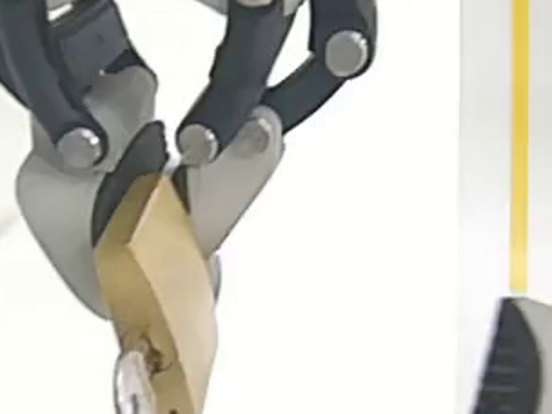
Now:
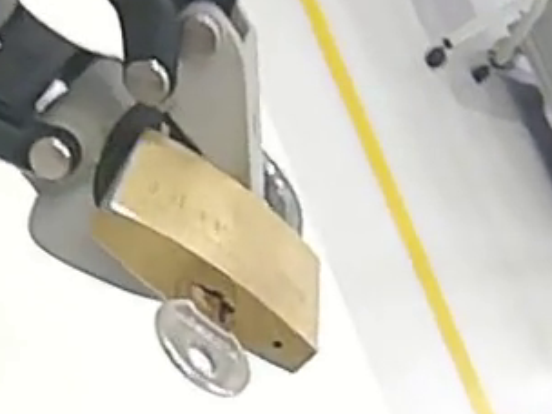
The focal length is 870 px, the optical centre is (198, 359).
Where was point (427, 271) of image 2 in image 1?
[523, 119]
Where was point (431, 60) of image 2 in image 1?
out of view
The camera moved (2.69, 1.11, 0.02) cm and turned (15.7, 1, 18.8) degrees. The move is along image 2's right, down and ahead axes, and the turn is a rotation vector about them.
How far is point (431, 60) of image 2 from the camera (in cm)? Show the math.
In image 1: out of view, so can't triangulate
Depth by eye ~ 274.5 cm
